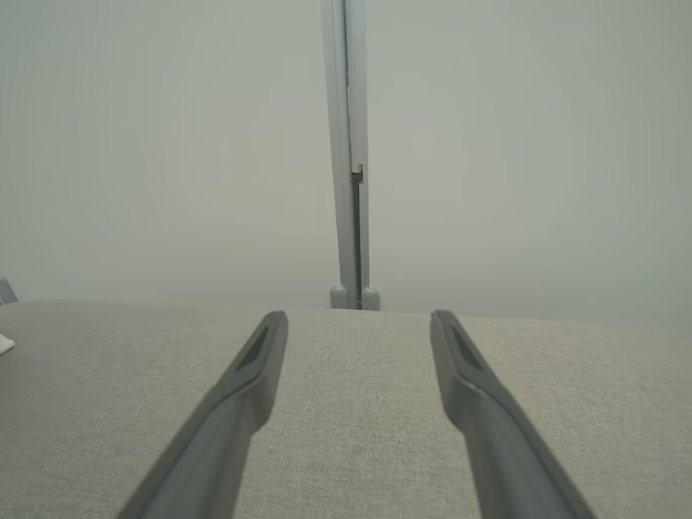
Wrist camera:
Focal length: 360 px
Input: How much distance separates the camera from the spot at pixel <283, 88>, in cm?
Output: 66.8
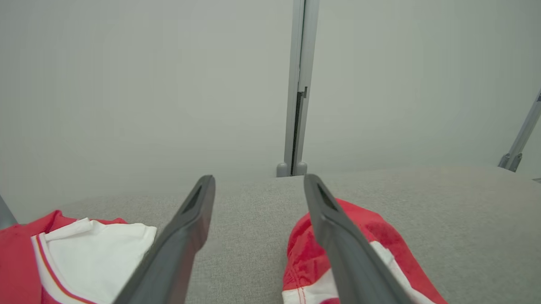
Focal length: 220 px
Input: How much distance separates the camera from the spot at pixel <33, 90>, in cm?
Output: 57.7
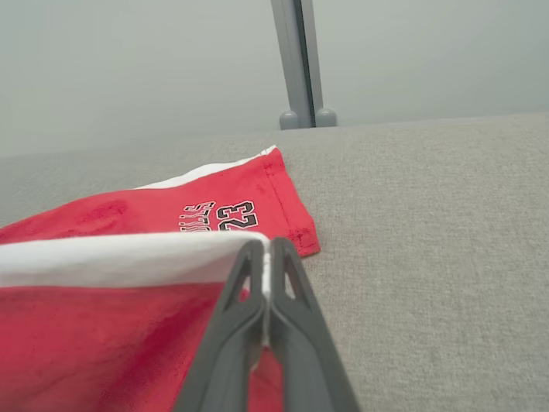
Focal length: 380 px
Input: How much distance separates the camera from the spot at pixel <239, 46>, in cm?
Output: 70.3
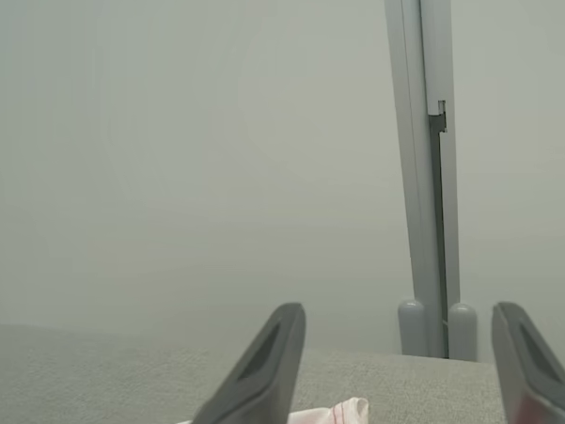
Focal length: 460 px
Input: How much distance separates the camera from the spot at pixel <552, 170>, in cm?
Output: 47.9
